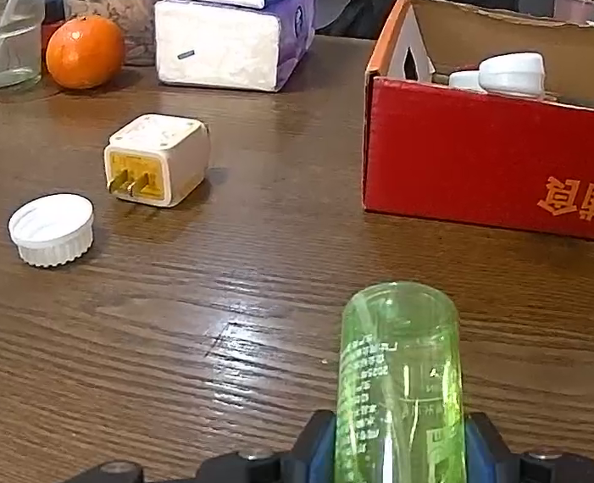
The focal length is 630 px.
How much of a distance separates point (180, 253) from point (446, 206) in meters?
0.130

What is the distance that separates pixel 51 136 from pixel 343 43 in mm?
304

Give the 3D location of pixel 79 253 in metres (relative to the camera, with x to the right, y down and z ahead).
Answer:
(-0.100, 0.005, 0.279)

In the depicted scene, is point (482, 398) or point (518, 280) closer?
point (482, 398)

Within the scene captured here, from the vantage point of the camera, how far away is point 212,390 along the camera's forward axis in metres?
0.215

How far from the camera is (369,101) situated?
0.931ft

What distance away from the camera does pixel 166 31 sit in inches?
17.83

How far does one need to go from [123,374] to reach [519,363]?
14.7cm

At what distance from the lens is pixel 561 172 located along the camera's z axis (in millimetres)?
279

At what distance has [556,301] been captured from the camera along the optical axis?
255 mm

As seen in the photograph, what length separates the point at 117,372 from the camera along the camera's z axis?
221mm

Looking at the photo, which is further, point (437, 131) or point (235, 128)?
point (235, 128)

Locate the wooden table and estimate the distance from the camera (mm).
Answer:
[253,331], 241 mm

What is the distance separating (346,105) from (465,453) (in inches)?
13.77

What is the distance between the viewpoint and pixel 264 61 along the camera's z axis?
45.1 cm

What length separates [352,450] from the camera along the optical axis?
130 mm

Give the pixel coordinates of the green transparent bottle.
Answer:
(402, 425)

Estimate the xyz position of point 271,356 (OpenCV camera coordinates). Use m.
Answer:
(-0.010, 0.042, 0.229)

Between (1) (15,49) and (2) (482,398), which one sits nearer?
(2) (482,398)
